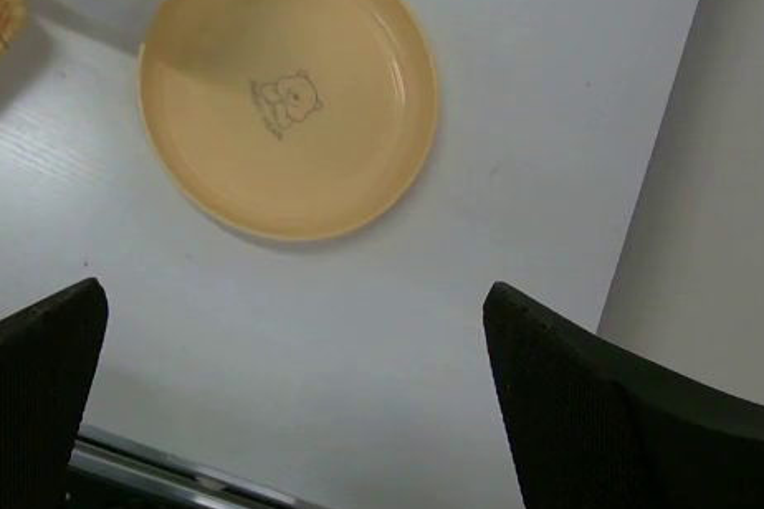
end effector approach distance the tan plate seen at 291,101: 26cm.
